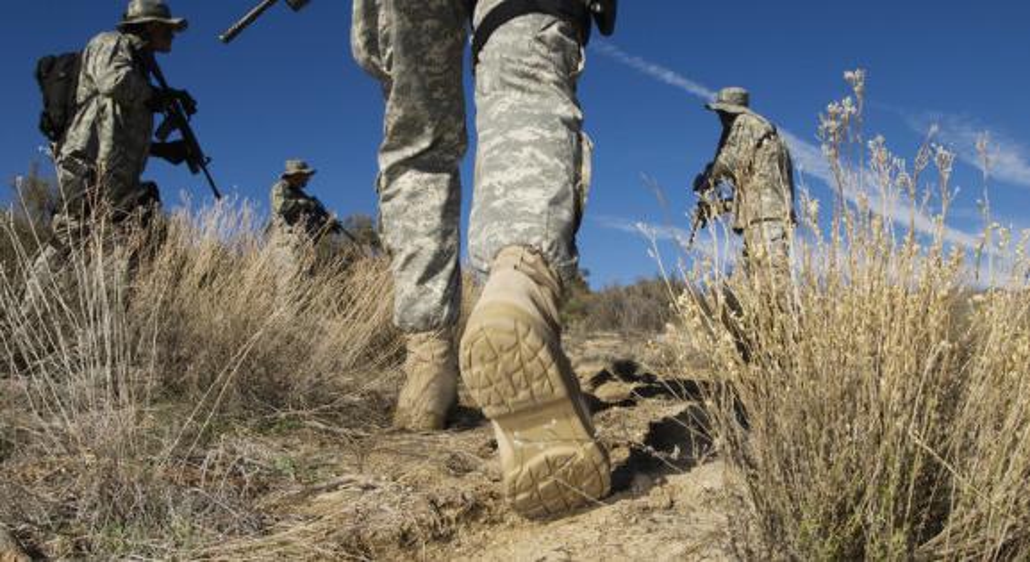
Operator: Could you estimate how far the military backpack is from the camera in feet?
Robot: 16.0 feet or so.
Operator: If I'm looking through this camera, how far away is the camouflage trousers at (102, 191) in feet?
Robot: Depth: 15.2 feet.
